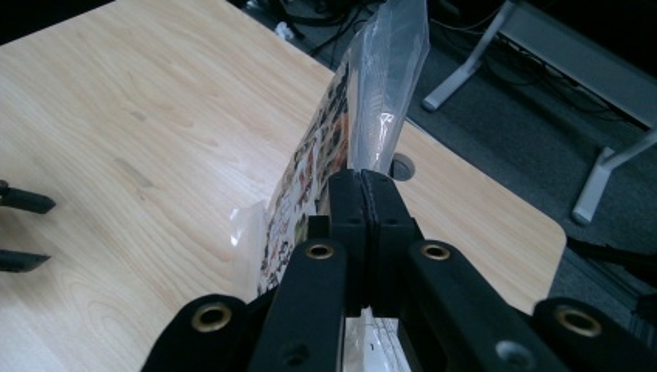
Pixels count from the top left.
Looking at pixel x=72, y=17 and pixel x=529, y=118, the camera sits closer to pixel x=72, y=17.
Between pixel x=536, y=137 and pixel x=233, y=141, the more distant from the lens is pixel x=536, y=137.
The actual distance between pixel x=561, y=206 and pixel x=459, y=140 is close to 0.5 m.
Out of pixel x=561, y=206 and pixel x=540, y=99, the one further from the camera is pixel x=540, y=99.
Pixel x=72, y=17 and pixel x=233, y=141 sit about 0.3 m from each other.
The camera's distance to pixel x=459, y=140 comes out to 1.4 m.
distance from pixel x=536, y=137 to pixel x=529, y=118 is roughly 0.1 m
